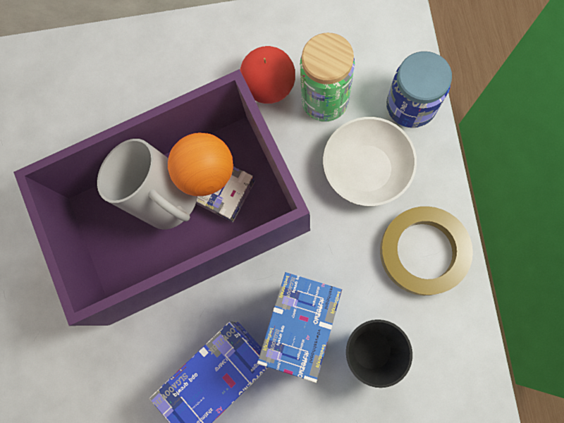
**If you measured from the camera, would the spot at pixel (500,18) or the box near (211,378) be closer?**
the box near (211,378)

**If you measured from the camera, would the spot at pixel (169,145) or the mug near (156,187) be closer?**
the mug near (156,187)

**For this image, determine the depth of the jar near (326,76). In metres, please.**
around 0.620 m

**What is the depth value of the spot at pixel (254,289) in metres?**
around 0.704 m

**Estimate the distance that separates the mug near (156,187) and the spot at pixel (255,293). In metres, please.**
around 0.197 m

